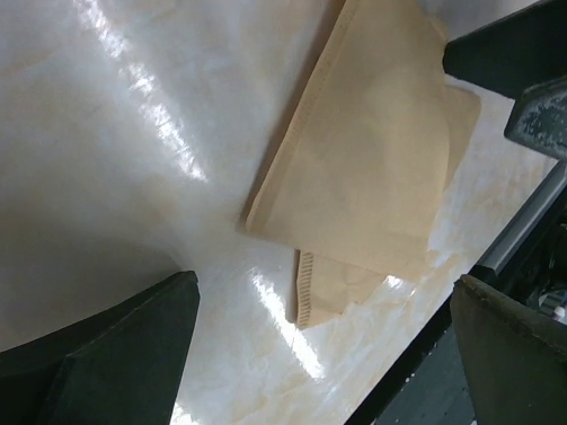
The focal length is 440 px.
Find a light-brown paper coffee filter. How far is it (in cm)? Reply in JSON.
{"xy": [351, 194], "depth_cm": 19.3}
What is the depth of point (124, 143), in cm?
12.7
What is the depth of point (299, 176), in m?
0.17
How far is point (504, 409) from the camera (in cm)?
10.4
